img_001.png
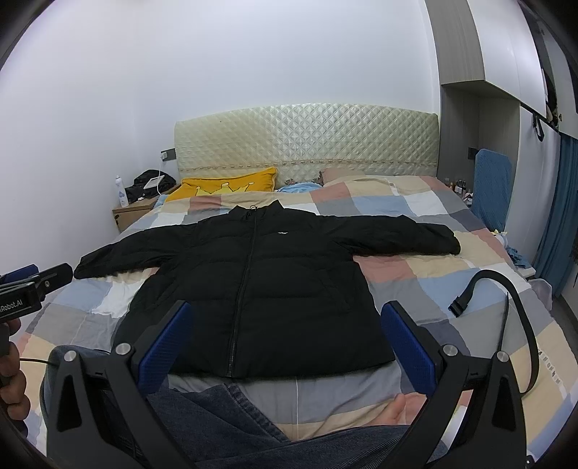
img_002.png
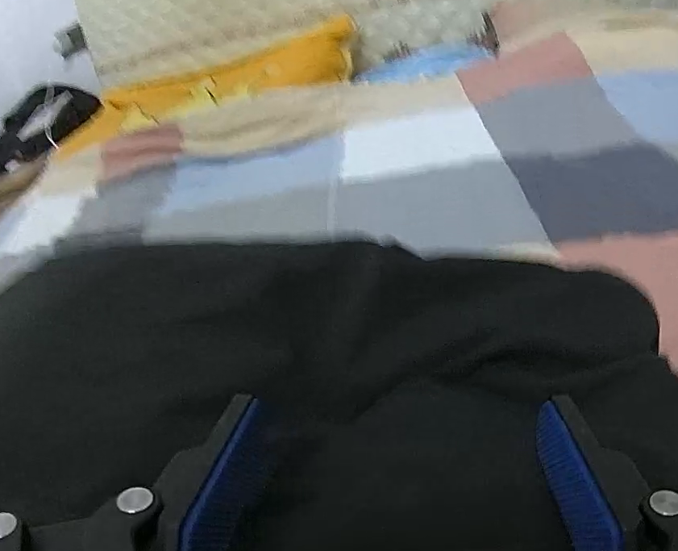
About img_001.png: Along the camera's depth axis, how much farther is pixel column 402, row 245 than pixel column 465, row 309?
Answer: 222mm
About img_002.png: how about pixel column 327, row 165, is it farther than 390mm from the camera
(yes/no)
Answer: yes
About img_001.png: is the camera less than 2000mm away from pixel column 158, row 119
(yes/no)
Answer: yes
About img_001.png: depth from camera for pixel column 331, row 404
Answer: 284mm
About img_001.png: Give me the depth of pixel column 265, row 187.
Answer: 1158mm
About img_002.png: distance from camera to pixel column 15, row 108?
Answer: 1292mm
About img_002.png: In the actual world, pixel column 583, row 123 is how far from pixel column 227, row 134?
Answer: 507mm
